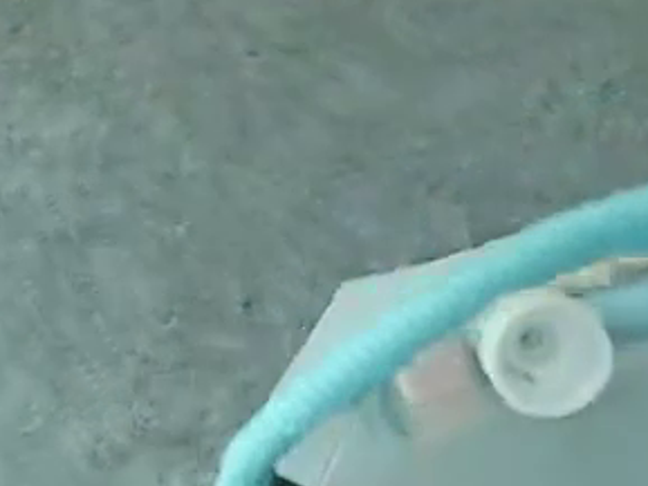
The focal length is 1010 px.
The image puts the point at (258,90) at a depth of 0.37 m.
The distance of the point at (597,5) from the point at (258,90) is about 0.12 m.
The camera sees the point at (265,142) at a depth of 0.36 m.
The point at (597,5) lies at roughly 0.36 m from the camera.
